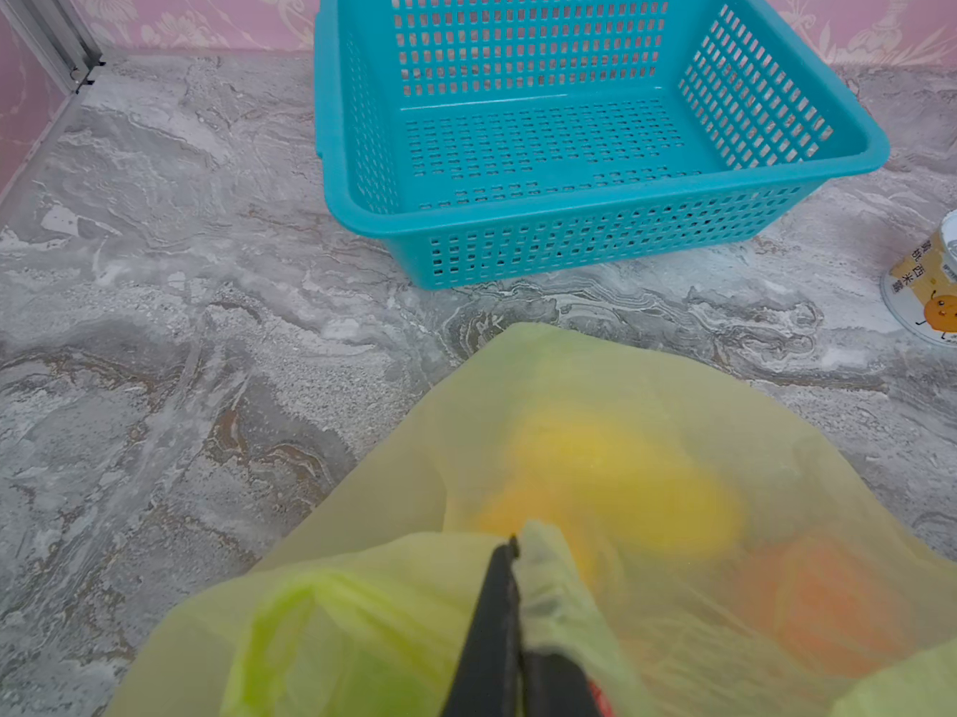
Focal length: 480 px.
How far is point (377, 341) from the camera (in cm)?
32.5
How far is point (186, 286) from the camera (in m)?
0.337
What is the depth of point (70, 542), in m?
0.250
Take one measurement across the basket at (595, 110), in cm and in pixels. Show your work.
Actual size ≈ 35.5 cm
Opposite edges: (316, 130), (865, 112)
Size in the image = √((865 - 316)² + (130 - 112)²) = 549 px
